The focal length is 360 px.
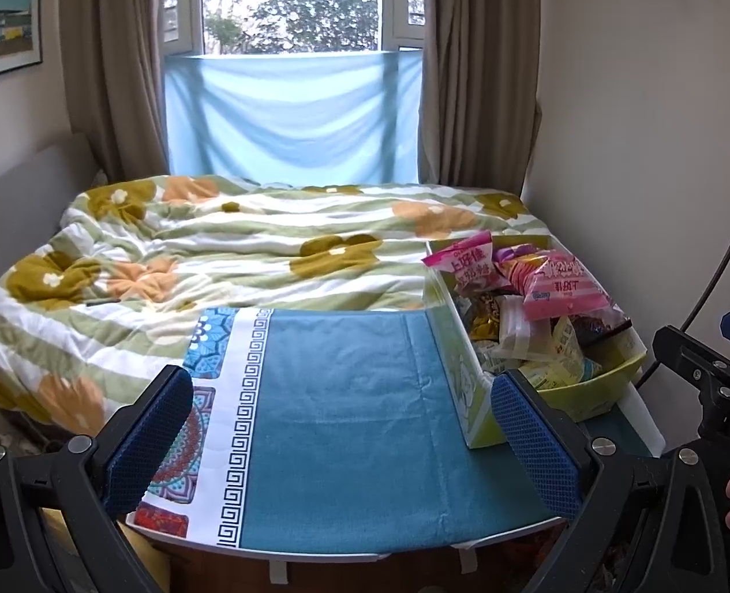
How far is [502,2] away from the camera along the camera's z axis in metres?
1.027

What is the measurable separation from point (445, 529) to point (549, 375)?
0.678 feet

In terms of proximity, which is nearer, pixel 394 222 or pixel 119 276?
pixel 119 276

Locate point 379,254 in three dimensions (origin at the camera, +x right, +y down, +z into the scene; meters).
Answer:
(0.043, -0.124, 1.040)

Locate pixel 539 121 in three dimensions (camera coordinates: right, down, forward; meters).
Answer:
(0.795, -0.759, 1.310)

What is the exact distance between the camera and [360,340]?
548mm

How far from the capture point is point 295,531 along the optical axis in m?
0.314

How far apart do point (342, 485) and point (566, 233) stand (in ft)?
4.248

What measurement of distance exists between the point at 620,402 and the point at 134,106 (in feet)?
5.846

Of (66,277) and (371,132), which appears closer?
(66,277)

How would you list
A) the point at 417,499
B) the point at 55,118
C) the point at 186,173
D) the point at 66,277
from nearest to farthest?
the point at 417,499, the point at 66,277, the point at 55,118, the point at 186,173

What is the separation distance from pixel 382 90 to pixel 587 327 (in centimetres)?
142.7

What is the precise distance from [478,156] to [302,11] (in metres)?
1.056

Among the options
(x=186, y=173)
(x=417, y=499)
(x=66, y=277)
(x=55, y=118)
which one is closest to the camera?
(x=417, y=499)

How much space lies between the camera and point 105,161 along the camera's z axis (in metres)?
1.234

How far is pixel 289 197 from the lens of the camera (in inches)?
50.74

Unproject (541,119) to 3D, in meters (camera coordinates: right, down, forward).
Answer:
(0.799, -0.767, 1.302)

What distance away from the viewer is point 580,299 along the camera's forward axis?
0.366 meters

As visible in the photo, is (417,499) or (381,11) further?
(381,11)

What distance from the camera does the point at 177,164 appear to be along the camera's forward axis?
4.899 ft

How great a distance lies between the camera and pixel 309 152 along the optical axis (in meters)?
1.563

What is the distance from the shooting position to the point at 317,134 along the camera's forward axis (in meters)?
1.520

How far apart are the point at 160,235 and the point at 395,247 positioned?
806 mm
